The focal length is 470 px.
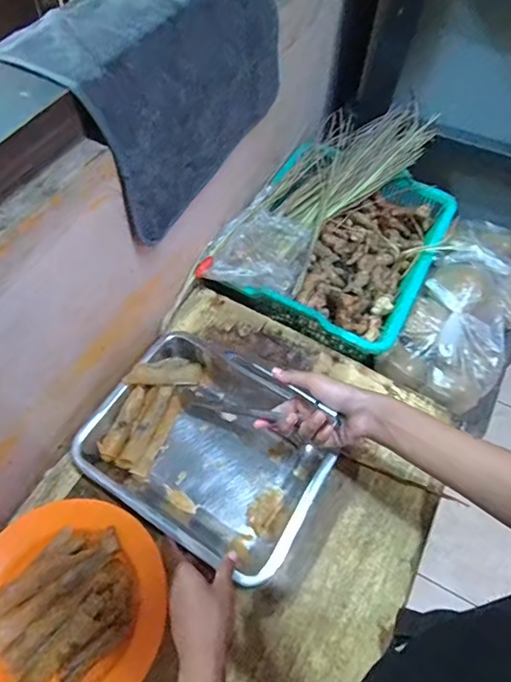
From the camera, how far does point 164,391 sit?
2.053ft

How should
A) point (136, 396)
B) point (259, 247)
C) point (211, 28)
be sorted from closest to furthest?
1. point (211, 28)
2. point (136, 396)
3. point (259, 247)

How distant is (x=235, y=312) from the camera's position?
728mm

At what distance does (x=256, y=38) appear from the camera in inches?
21.63

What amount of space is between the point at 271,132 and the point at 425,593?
1.154m

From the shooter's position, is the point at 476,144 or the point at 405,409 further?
the point at 476,144

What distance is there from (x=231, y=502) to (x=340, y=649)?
0.192m

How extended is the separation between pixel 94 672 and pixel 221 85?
0.638 meters

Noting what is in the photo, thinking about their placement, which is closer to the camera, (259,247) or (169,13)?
(169,13)

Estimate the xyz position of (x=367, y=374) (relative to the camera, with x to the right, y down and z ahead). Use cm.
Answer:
(16.2, 4.8, 68.3)

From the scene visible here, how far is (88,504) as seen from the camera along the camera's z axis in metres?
0.545

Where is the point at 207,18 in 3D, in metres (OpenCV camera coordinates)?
(-0.051, -0.341, 0.485)

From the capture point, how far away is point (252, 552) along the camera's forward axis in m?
0.553

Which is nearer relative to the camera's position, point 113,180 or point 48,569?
point 113,180

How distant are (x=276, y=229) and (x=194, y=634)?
1.764 feet

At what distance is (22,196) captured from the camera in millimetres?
384

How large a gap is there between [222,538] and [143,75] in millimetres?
503

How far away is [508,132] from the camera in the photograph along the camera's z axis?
87.4cm

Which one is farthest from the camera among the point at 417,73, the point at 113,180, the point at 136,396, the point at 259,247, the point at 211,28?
the point at 417,73

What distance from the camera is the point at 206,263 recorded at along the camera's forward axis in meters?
0.698

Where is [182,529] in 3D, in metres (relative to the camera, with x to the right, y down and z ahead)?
(-0.083, 0.214, 0.543)

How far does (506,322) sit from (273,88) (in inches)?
20.07

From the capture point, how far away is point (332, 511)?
0.585 meters
